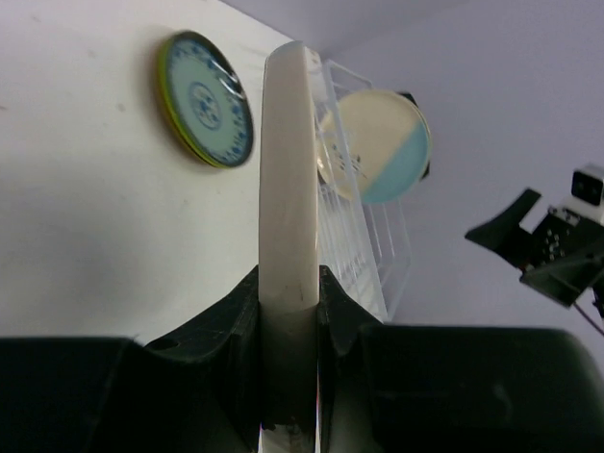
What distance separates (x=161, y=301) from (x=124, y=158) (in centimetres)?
12.9

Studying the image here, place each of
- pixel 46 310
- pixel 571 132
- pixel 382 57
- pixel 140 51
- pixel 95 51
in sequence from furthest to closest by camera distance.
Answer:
pixel 382 57, pixel 571 132, pixel 140 51, pixel 95 51, pixel 46 310

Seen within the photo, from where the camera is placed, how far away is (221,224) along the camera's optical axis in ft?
1.416

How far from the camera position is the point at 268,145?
0.113m

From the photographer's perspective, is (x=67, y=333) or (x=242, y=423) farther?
(x=67, y=333)

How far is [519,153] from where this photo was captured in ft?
2.660

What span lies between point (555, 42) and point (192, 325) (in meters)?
0.935

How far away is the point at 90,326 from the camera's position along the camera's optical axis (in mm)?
270

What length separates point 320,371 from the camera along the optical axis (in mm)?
105

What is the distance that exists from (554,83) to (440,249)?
42.4cm

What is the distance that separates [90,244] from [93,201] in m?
0.034

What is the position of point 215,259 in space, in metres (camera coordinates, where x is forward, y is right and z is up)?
(0.412, -0.094, -0.036)

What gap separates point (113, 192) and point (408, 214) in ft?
2.451

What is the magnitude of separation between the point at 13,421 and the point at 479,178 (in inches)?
36.83

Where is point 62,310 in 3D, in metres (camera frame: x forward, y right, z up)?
(0.254, -0.163, -0.057)

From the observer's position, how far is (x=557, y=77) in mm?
757

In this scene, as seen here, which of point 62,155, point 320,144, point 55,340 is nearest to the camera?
point 55,340

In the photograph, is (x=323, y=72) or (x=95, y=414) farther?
(x=323, y=72)

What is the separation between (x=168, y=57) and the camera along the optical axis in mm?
358

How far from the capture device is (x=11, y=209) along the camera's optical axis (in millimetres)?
237

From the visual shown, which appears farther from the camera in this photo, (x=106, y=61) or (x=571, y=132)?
(x=571, y=132)

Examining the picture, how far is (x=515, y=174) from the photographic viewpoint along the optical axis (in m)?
0.823

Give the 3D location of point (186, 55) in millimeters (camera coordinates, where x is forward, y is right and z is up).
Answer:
(395, -122, 180)
